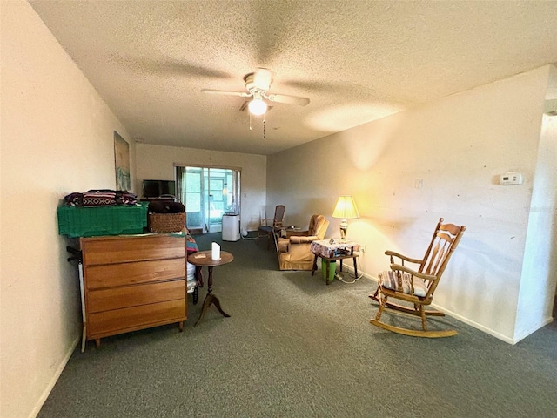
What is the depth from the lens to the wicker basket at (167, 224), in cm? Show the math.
Edges: (147, 223), (185, 222)
Real size across the view ≈ 32.5 cm
Apparent size = √((185 - 147)² + (223 - 222)²) = 38 px
Focal length ≈ 230 px
Depth = focal length × real size / apparent size = 230 × 32.5 / 38 = 196.7 cm
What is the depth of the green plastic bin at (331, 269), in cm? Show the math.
Edges: (331, 261), (331, 281)
Real size across the view ≈ 30.7 cm
Apparent size = 281 - 261 = 20 px
Depth = focal length × real size / apparent size = 230 × 30.7 / 20 = 353.1 cm
